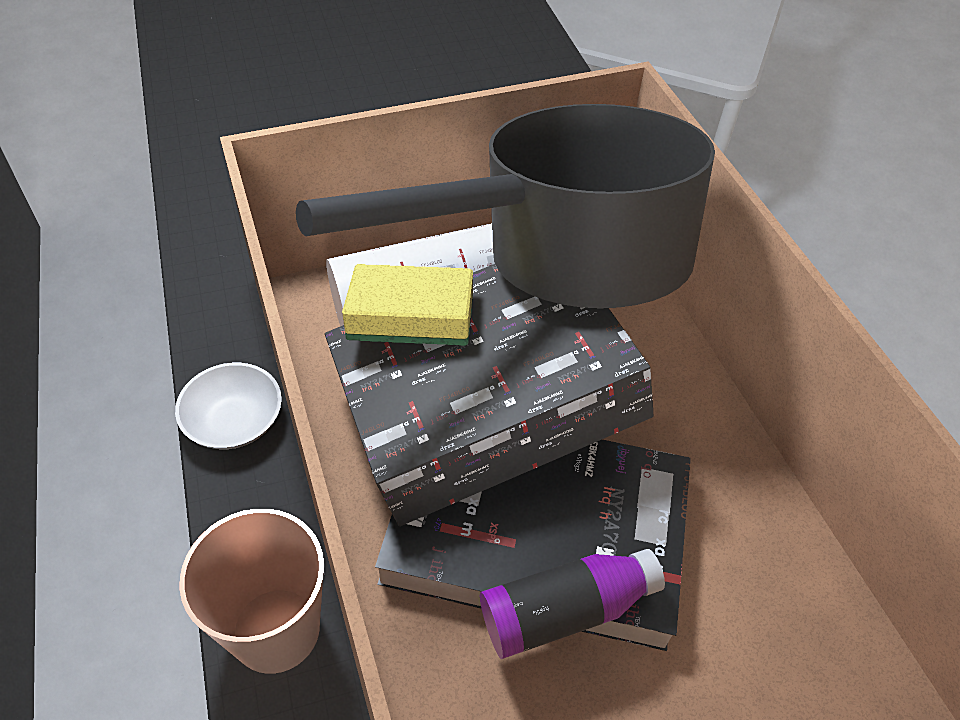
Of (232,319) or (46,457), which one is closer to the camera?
(232,319)

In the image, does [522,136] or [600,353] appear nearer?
[600,353]

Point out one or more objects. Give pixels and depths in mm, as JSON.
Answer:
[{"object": "bowl", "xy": [228, 405], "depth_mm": 747}, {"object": "box", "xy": [489, 396], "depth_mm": 631}]

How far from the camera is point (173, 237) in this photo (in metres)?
0.877

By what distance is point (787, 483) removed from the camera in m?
0.722

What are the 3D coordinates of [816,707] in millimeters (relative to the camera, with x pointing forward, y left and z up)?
(609, -240, -248)

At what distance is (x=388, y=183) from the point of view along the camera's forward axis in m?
0.803

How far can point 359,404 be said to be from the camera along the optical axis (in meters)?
0.651

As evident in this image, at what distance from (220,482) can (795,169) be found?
5.775ft

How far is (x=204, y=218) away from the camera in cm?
89.6

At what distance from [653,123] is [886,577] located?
0.399 m

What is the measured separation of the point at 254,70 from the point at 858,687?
0.928 m

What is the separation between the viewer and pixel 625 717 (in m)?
0.600

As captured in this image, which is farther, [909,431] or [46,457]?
[46,457]

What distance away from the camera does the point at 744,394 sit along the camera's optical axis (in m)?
0.773

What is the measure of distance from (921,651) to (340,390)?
0.504m

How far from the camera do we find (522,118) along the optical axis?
698 millimetres

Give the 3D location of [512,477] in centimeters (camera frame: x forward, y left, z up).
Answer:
(65.4, -2.5, -9.0)
